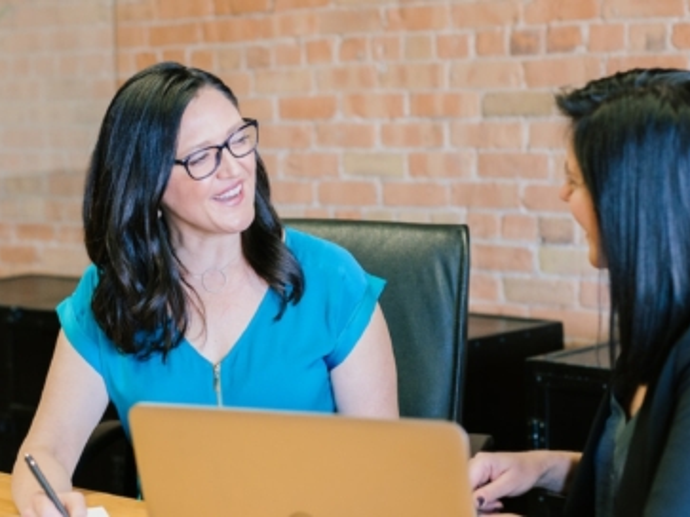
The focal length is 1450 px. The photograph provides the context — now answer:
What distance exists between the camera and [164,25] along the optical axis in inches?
149

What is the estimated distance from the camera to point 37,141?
4.02 m

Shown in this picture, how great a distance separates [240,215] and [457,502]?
2.81ft

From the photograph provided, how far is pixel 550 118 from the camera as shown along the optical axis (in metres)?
3.15

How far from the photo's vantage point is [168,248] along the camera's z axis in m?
2.14

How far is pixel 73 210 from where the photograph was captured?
4.04m

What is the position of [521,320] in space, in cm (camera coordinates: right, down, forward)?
(39, 14, 322)

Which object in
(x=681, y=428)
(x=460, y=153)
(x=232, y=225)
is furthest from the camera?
(x=460, y=153)

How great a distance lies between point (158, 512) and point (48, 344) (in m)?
2.07

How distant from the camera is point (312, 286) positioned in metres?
2.16

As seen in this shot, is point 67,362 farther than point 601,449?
Yes

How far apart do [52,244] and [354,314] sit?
2.16m

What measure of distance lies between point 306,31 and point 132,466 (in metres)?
1.47

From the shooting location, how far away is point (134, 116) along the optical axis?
2017 millimetres

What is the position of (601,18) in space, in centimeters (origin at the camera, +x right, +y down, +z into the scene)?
(53, -50, 305)

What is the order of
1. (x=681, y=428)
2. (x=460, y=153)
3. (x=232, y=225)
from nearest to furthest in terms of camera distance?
1. (x=681, y=428)
2. (x=232, y=225)
3. (x=460, y=153)

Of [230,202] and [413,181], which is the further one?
[413,181]

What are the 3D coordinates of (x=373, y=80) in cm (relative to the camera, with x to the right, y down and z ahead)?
(7, -42, 342)

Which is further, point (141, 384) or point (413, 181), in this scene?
point (413, 181)

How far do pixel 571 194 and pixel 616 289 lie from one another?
0.37 ft

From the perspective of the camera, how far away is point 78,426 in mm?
2114

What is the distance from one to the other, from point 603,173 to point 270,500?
43 centimetres

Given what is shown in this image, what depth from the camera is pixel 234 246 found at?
217 cm
